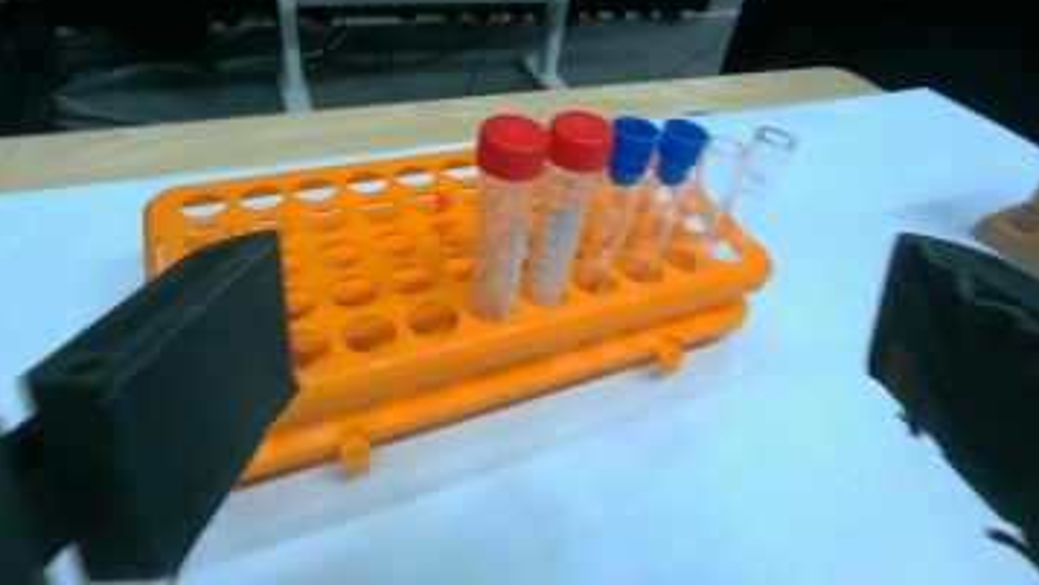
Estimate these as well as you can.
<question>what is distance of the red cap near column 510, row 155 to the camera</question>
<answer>The image puts the red cap near column 510, row 155 at a depth of 7.0 inches.</answer>
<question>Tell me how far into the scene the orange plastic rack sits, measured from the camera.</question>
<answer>The orange plastic rack is at a depth of 8.3 inches.</answer>
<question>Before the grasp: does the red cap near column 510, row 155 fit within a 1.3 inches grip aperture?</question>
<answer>Yes</answer>
